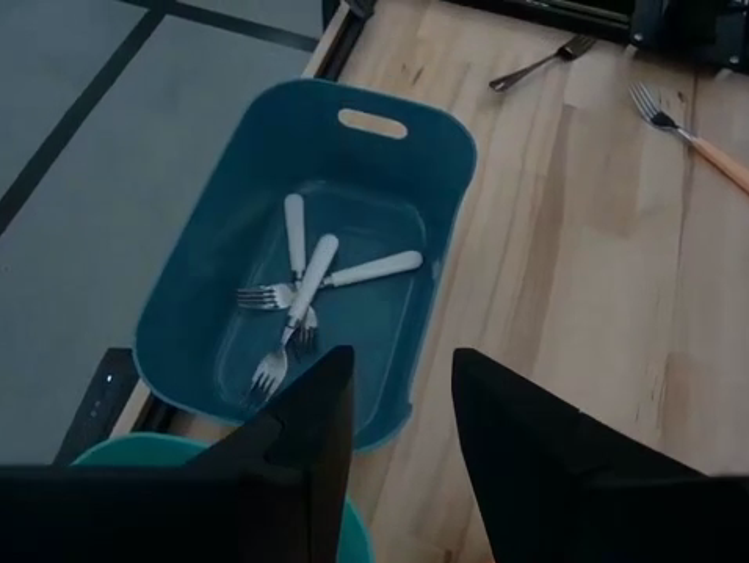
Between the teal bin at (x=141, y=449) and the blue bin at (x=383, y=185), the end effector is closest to the teal bin.
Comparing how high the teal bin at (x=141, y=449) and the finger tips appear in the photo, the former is lower.
